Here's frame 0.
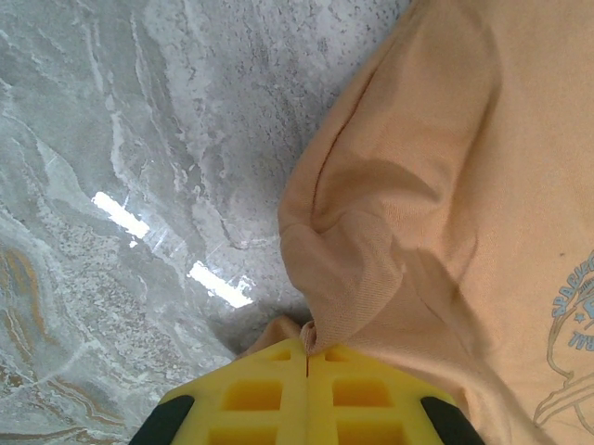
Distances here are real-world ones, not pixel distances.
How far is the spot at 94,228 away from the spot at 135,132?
about 37 mm

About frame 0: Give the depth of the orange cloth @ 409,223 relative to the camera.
about 127 mm

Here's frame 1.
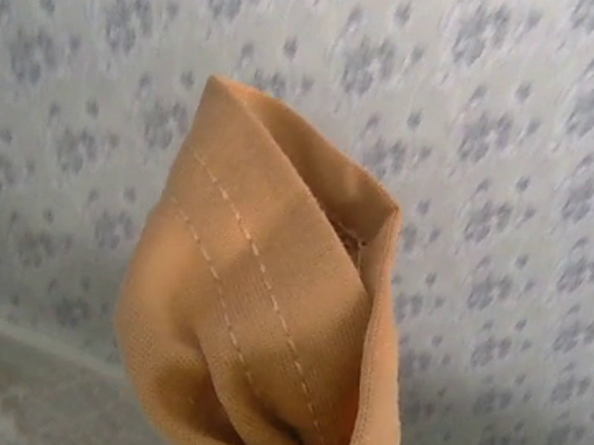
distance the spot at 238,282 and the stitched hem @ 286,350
about 10 mm

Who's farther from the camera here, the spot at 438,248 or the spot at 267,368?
the spot at 438,248

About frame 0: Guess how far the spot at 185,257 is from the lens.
about 133 mm

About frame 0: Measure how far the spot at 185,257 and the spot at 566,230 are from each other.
about 150 mm

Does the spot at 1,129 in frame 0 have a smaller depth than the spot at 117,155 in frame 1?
yes

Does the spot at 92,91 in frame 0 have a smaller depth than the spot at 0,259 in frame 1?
yes

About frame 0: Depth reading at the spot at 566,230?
about 145 mm

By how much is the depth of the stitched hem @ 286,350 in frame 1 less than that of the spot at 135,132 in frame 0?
39 mm

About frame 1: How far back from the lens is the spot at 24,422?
about 604 mm

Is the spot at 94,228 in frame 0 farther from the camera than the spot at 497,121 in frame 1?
no

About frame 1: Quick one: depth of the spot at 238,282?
about 81 mm

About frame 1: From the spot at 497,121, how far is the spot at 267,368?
about 490 mm

